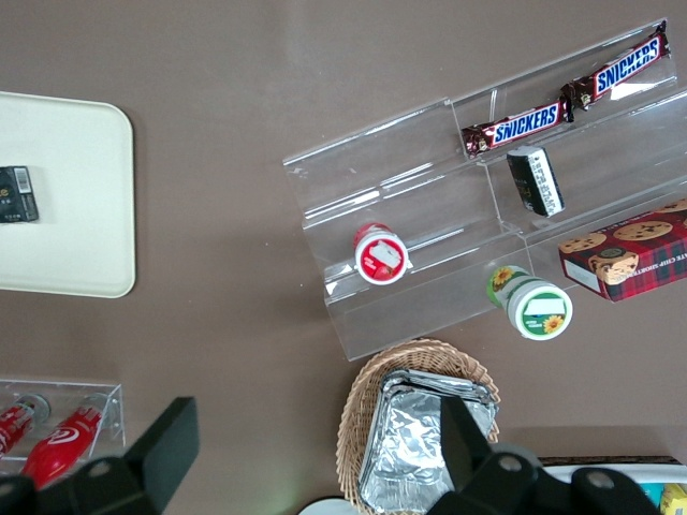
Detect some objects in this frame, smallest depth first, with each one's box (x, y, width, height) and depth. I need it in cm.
white green round container: [487, 265, 86, 76], 36.7 cm
white red round container: [354, 223, 55, 62], 40.7 cm
small black box: [507, 146, 58, 71], 43.5 cm
chocolate bar: [462, 97, 110, 61], 49.8 cm
silver foil package: [359, 370, 138, 144], 56.1 cm
clear plastic organizer: [283, 23, 404, 336], 57.3 cm
wicker basket: [336, 339, 164, 176], 60.5 cm

